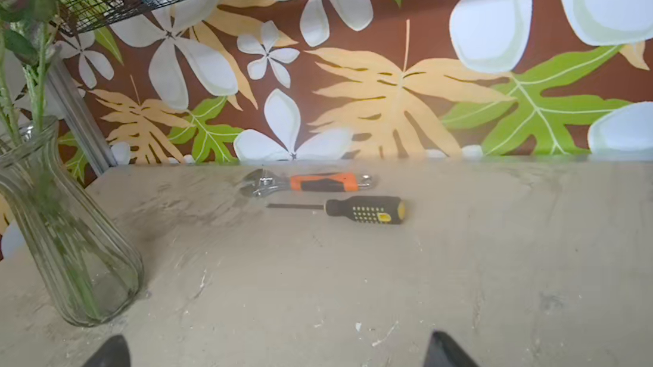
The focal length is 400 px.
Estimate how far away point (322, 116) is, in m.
0.60
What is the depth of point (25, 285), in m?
0.58
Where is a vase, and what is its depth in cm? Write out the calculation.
Position in the image: (87, 260)
Edges: (10, 149), (113, 316)
Apparent size = √((113 - 10)² + (316 - 149)²) = 196 px
Real size ≈ 21.2 cm
Depth = focal length × real size / apparent size = 400 × 21.2 / 196 = 43.3 cm
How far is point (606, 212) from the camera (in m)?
0.37
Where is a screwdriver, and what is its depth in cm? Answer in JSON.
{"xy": [366, 208], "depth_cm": 44.3}
